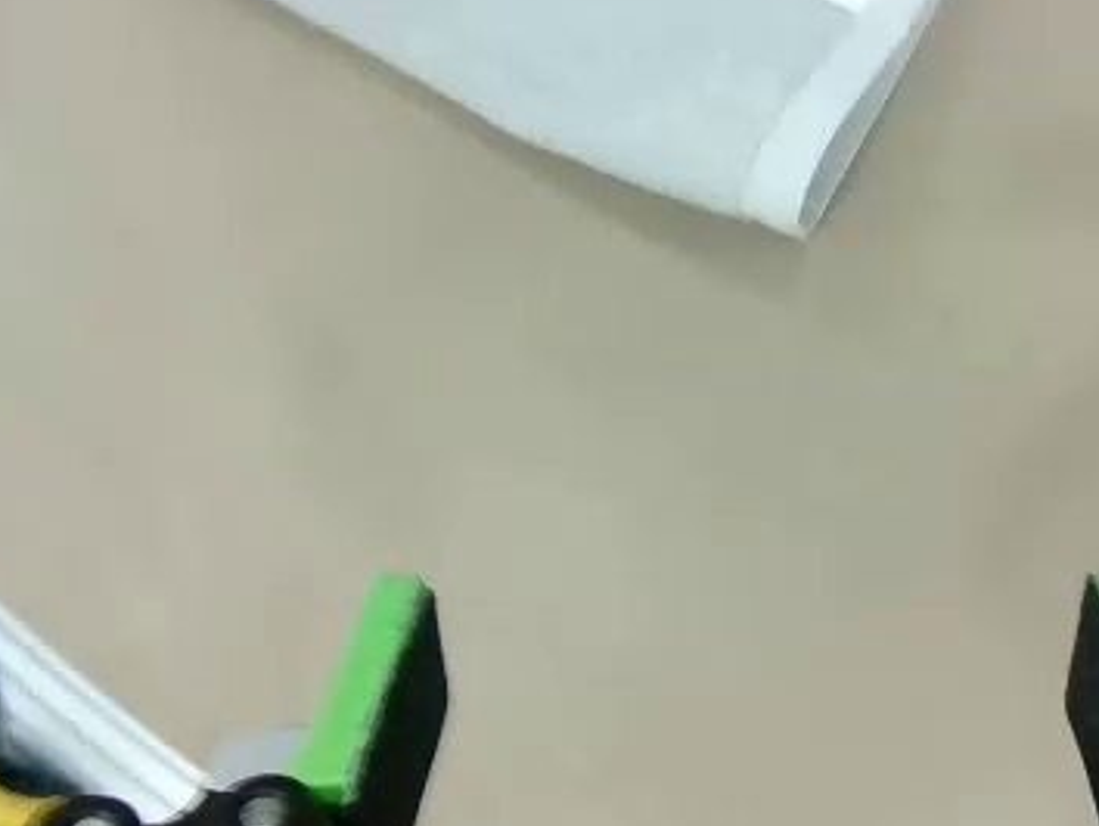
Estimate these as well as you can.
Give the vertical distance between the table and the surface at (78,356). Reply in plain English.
It's 0 mm up.

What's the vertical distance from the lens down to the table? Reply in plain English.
It's 376 mm up.

